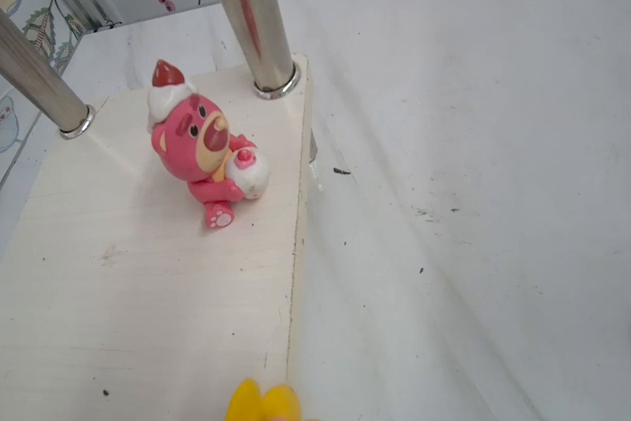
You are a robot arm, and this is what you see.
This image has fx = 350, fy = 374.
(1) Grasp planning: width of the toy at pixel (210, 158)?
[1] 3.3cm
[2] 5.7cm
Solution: 1
